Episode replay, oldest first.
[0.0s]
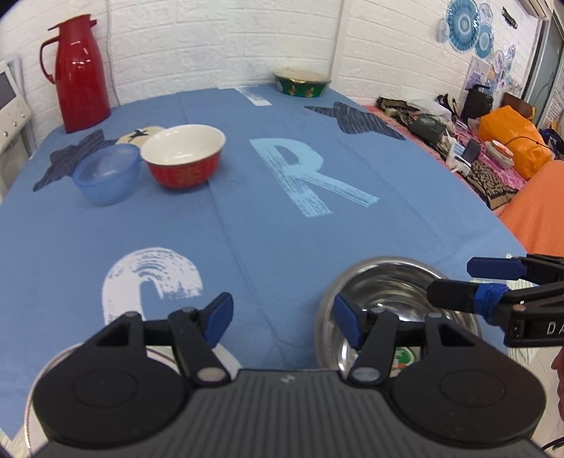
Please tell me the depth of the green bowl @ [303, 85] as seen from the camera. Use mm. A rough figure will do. approximately 599 mm
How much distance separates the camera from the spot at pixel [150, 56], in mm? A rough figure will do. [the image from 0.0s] approximately 499 mm
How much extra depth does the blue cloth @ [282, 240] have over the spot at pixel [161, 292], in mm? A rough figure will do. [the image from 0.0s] approximately 60 mm
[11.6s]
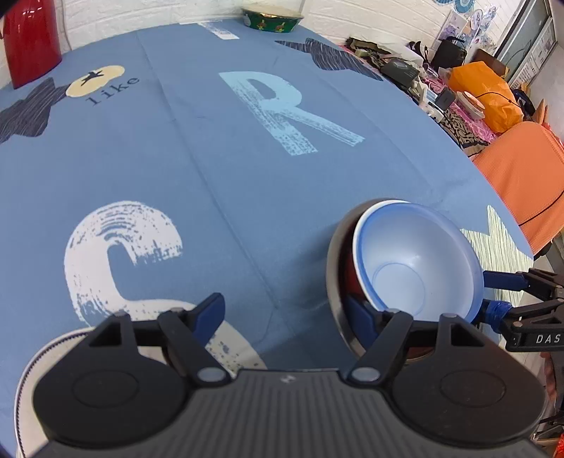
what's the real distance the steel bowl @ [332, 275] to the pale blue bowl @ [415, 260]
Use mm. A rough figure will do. approximately 76 mm
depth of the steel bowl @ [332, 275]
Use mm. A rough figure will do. approximately 149 mm
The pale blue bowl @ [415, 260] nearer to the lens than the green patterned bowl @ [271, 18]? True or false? true
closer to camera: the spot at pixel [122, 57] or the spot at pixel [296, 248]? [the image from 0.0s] the spot at pixel [296, 248]
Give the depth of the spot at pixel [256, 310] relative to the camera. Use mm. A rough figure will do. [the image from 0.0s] approximately 216 mm
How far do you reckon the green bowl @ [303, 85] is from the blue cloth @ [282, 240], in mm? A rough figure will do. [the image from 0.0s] approximately 509 mm
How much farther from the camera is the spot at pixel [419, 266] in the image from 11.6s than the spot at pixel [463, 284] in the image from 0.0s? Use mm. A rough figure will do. 53 mm
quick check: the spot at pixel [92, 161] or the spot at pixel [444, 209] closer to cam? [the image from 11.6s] the spot at pixel [92, 161]
